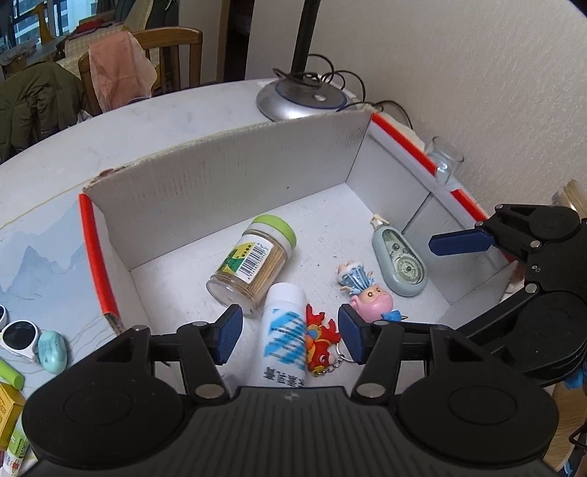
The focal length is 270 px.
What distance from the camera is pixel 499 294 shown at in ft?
0.53

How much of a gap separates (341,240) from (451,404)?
0.811 feet

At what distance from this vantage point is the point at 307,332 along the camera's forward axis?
21.4 centimetres

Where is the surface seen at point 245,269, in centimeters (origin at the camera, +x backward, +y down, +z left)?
(-20.5, 1.9, 3.5)

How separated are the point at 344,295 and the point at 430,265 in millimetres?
107

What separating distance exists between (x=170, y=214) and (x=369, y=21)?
599 millimetres

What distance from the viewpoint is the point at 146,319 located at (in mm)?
196

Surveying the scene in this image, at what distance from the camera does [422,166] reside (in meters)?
0.23

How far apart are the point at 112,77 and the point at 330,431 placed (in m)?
1.05

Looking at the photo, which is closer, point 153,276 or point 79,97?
point 153,276

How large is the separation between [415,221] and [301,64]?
1.128 ft

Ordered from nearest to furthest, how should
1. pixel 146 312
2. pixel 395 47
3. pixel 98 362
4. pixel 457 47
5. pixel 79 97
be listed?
pixel 98 362, pixel 146 312, pixel 457 47, pixel 395 47, pixel 79 97

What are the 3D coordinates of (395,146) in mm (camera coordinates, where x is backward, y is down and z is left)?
(-252, -99, -105)

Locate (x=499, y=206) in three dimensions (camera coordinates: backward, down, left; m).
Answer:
(-0.173, -0.031, -0.167)

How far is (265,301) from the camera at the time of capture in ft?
0.70

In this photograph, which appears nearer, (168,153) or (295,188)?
(168,153)

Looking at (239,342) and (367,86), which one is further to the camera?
(367,86)

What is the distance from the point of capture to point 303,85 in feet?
1.41

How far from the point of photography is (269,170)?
248 mm

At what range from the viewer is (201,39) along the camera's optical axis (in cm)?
72.6

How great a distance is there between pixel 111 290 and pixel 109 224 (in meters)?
0.08

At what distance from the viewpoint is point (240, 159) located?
216mm

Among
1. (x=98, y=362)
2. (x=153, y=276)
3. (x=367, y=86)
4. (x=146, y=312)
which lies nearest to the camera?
(x=98, y=362)
